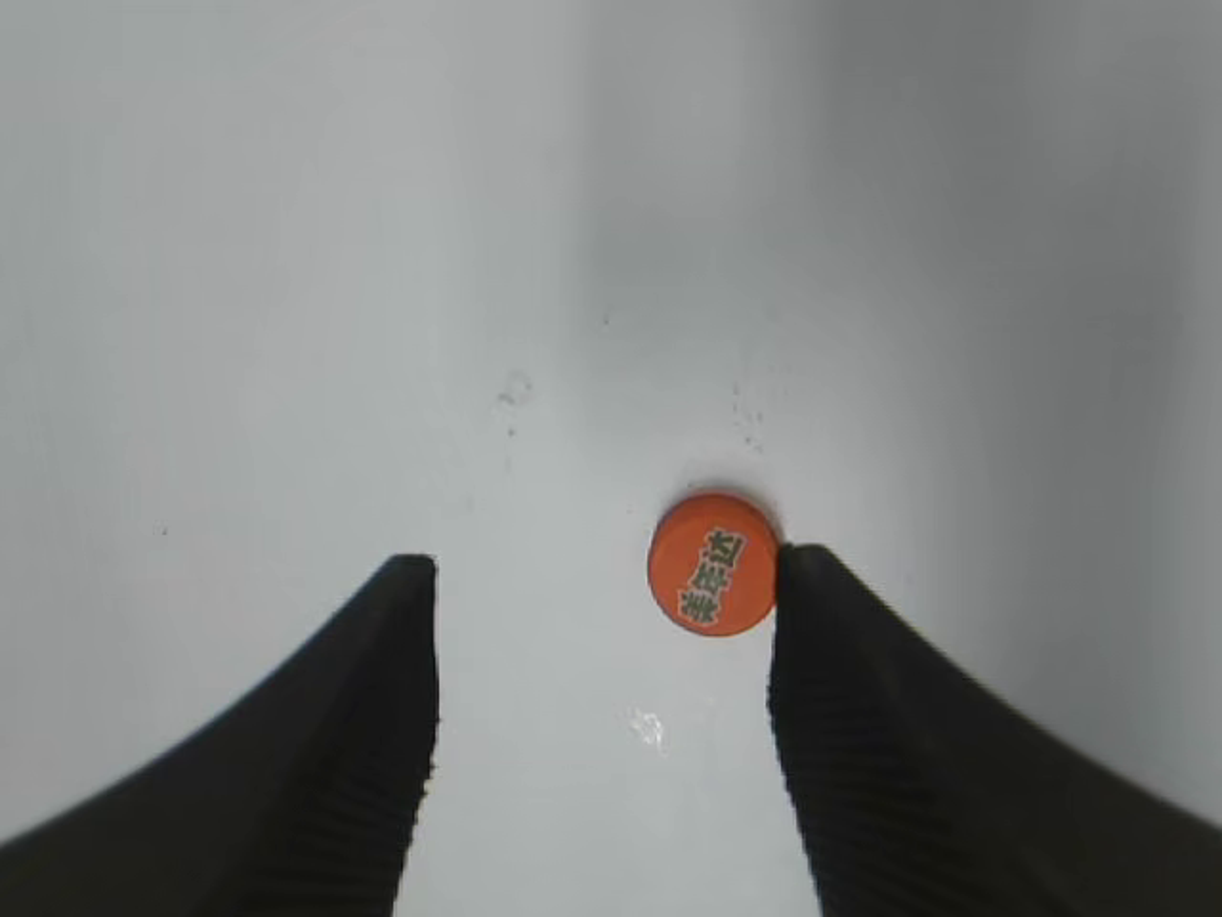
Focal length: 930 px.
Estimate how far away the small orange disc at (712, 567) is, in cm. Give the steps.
Real size ≈ 3.3 cm
Edges: (706, 635), (719, 490)
Size in the image = √((719 − 706)² + (635 − 490)²) = 146 px
Depth = focal length × real size / size in the image = 930 × 3.3 / 146 = 21.0 cm
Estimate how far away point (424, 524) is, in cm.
22.6
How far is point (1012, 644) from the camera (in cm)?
20.4
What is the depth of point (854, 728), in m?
0.09
